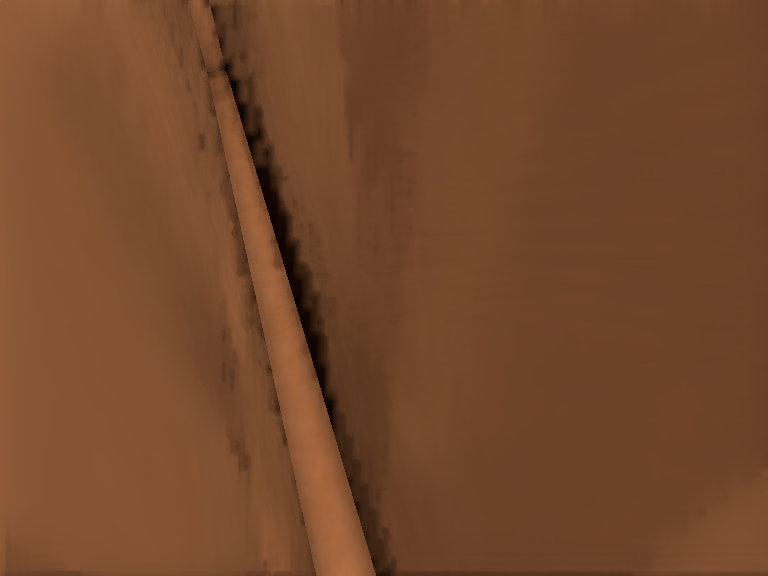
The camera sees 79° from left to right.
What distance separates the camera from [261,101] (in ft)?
1.683

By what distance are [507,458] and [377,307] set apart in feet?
0.324

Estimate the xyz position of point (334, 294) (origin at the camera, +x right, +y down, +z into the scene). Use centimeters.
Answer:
(-3.3, 0.4, 31.4)

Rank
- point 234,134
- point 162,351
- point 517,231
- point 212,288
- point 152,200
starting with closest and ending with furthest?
point 517,231 → point 162,351 → point 152,200 → point 212,288 → point 234,134

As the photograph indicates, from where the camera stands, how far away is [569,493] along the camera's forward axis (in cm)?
7.7

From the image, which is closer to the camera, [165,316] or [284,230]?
[165,316]

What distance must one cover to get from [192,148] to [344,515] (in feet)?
1.853

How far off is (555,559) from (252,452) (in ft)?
0.911

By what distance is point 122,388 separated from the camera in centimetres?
11.7

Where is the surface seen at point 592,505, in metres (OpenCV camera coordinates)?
(0.032, 0.033, 0.071)

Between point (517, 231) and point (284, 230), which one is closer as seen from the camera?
point (517, 231)

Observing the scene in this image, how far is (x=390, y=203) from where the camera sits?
0.442 feet

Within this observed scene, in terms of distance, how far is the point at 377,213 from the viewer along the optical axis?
152 mm

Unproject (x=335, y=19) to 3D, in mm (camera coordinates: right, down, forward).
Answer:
(-15, -82, 142)

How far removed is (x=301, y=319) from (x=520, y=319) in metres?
0.877

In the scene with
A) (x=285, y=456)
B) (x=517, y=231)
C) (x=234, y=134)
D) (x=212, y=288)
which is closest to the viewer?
(x=517, y=231)

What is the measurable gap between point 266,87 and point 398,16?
35.9 cm

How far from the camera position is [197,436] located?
0.182 meters

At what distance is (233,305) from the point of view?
0.469 m

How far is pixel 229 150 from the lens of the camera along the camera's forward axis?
5.030ft

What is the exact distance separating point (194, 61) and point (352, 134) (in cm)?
106.2

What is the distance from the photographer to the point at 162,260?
0.200m

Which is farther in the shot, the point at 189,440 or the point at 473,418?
the point at 189,440
